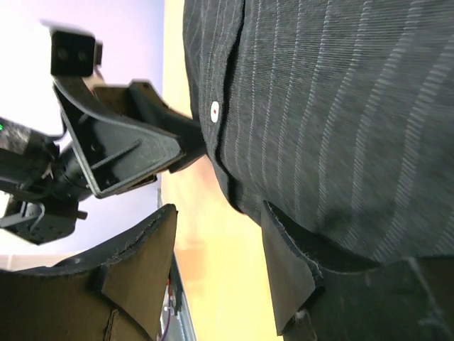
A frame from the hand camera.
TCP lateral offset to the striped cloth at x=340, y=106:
Right: 4.5 centimeters.
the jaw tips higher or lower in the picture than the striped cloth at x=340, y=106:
Lower.
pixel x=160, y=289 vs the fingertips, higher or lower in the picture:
Lower.
